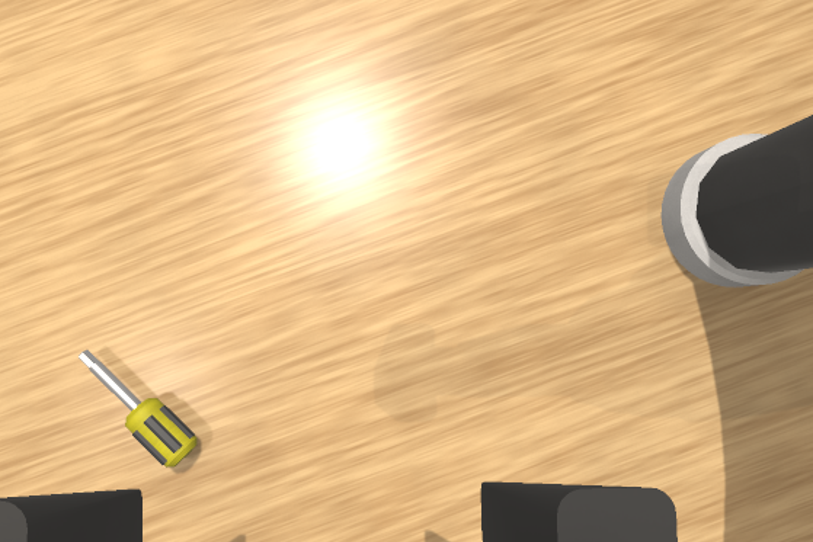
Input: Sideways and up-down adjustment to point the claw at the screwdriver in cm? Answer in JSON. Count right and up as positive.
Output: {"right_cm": -10.3, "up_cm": 0.4}
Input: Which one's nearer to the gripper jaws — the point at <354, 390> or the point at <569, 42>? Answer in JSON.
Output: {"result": "point at <354, 390>"}
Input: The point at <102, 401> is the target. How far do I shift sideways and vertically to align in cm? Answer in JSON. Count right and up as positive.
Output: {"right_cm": -14.1, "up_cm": 1.0}
